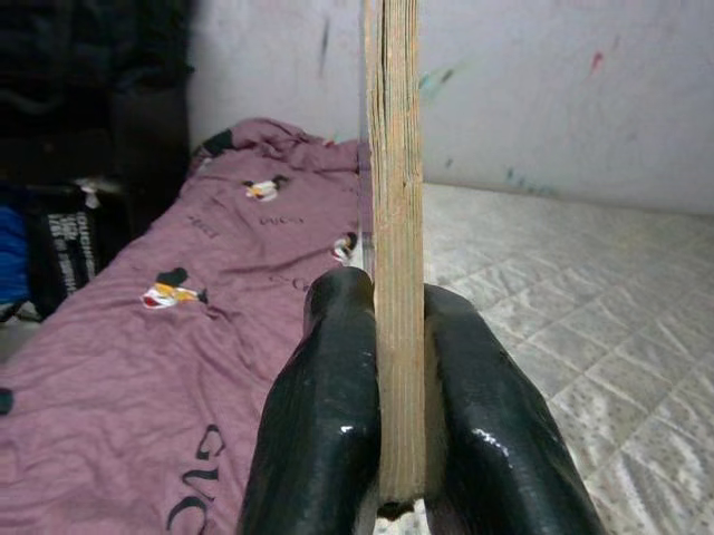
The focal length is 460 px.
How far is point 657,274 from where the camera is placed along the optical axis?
3.211ft

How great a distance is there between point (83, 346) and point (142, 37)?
66.3cm

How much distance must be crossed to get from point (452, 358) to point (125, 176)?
1.186 metres

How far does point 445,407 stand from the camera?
6.1 centimetres

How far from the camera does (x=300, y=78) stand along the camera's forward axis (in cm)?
126.8

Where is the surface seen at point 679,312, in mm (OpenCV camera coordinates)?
(605, 87, 848)

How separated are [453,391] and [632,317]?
2.962ft

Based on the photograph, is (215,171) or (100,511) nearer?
(100,511)

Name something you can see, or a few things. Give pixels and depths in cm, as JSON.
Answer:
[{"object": "book", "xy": [396, 167], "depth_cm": 7.8}]

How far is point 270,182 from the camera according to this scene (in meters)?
1.114

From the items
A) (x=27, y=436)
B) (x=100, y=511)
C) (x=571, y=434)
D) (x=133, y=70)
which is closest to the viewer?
(x=100, y=511)

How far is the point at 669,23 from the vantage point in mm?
1136

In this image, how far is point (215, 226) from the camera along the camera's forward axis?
3.013 feet

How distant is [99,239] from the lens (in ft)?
3.812

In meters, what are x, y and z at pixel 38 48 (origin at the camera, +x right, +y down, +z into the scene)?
(-0.628, -0.427, 0.884)

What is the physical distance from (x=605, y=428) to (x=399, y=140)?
0.637m

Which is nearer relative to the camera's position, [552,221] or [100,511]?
[100,511]

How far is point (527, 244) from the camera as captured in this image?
3.445ft
